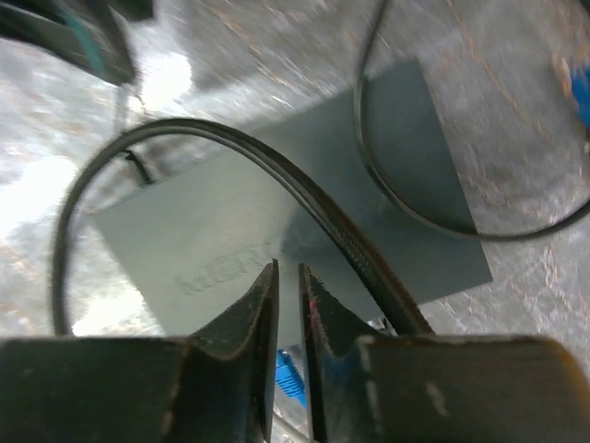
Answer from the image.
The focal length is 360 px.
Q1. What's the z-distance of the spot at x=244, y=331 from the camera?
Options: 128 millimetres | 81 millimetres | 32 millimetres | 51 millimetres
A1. 81 millimetres

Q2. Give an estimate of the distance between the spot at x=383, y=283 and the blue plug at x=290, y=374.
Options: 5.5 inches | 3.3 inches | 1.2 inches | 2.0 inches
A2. 5.5 inches

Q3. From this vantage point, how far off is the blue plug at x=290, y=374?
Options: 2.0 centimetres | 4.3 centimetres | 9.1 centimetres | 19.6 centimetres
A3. 19.6 centimetres

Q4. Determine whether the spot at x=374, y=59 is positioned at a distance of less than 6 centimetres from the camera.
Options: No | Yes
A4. No

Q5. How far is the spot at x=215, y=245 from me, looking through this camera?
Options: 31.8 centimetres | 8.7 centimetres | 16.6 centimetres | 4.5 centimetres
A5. 16.6 centimetres

